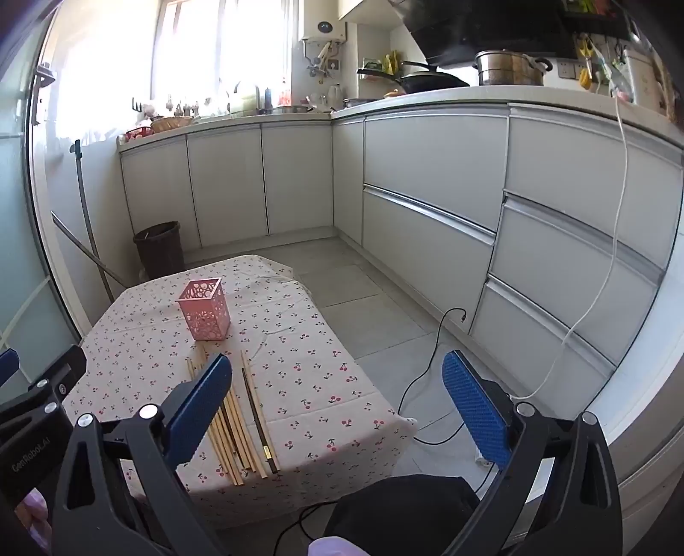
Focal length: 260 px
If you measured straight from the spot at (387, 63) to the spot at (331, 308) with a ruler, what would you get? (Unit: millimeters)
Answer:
1619 mm.
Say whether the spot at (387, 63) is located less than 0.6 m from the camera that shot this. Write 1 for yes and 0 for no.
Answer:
0
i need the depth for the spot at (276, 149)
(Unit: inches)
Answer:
50 in.
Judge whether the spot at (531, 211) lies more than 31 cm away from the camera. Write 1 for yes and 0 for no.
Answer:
1
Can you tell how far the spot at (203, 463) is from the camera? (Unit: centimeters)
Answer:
25 cm.
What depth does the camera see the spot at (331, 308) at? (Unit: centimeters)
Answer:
102 cm.
